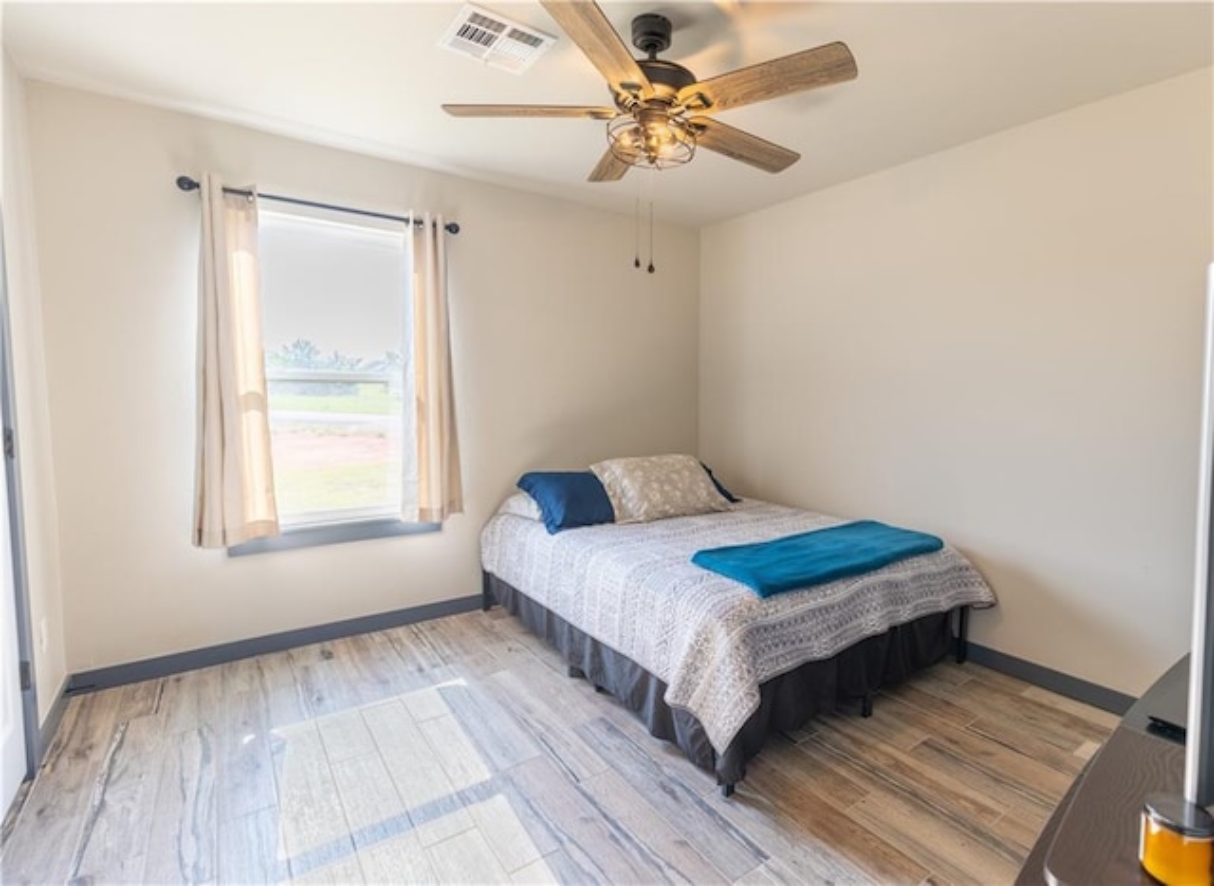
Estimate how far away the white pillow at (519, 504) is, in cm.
345.1
